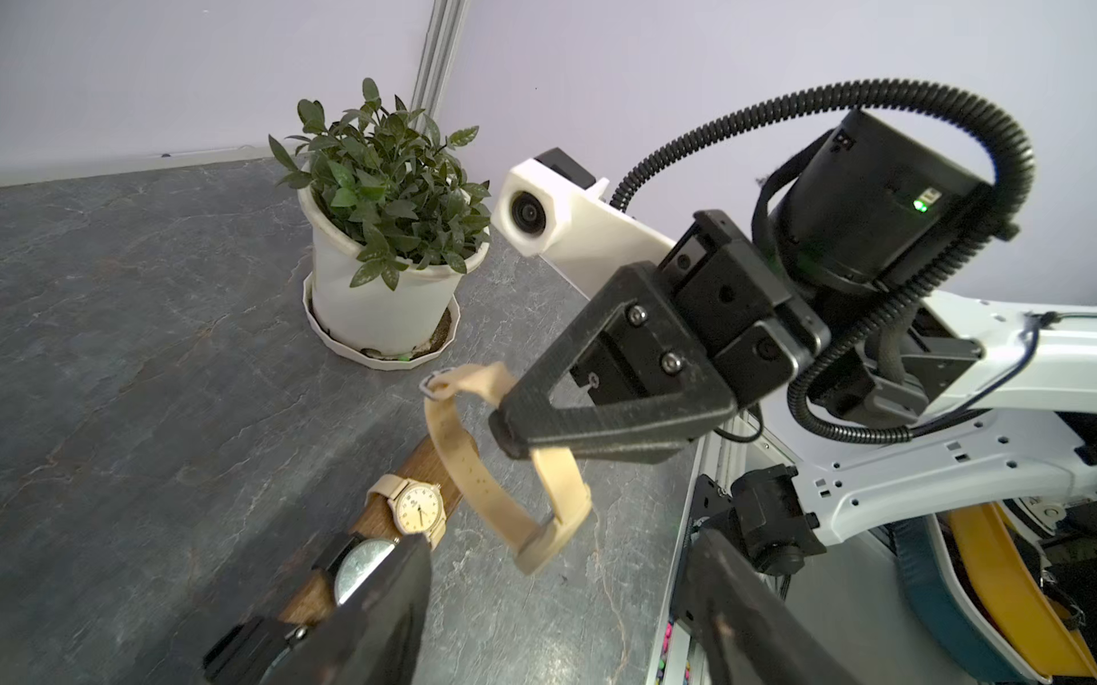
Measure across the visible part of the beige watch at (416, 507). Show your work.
Actual size ≈ 5.5 cm
Endpoints: (372, 486), (445, 522)
Size in the image = √((445 − 372)² + (522 − 486)²) = 81 px
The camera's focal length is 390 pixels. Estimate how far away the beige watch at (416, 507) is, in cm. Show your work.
Depth = focal length × actual size / size in the image = 390 × 5.5 / 81 = 26.5 cm
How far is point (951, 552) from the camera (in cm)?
60.8
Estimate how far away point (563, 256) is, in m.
0.17
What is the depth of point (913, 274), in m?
0.14
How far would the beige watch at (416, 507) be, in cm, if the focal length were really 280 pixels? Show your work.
Depth = focal length × actual size / size in the image = 280 × 5.5 / 81 = 19.0 cm
